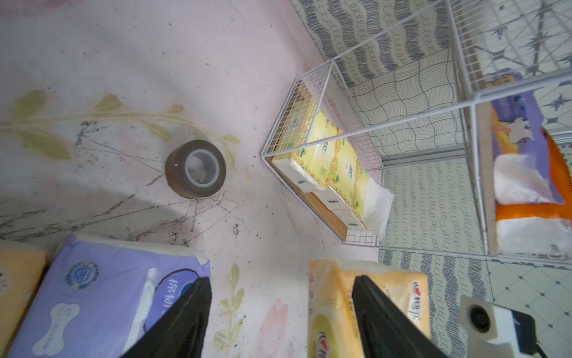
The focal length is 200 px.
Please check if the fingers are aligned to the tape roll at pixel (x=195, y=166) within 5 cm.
No.
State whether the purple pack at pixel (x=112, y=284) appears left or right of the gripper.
Hmm, left.
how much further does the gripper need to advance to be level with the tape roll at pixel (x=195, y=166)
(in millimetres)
127 mm forward.
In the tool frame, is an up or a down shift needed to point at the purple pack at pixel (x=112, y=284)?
Move the gripper down.
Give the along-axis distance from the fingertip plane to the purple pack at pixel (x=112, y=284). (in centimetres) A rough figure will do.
I'd say 2 cm.
